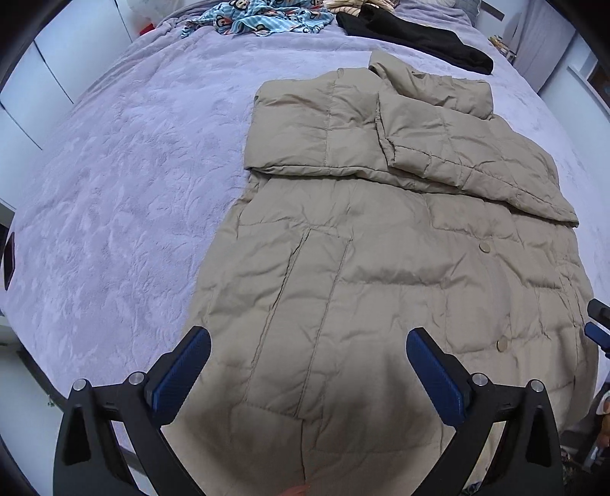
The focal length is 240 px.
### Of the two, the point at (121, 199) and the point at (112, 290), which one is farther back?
The point at (121, 199).

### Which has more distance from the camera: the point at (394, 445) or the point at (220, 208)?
The point at (220, 208).

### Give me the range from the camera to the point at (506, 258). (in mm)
196 millimetres.

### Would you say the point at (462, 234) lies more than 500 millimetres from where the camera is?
No.

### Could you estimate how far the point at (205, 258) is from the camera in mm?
202 millimetres.

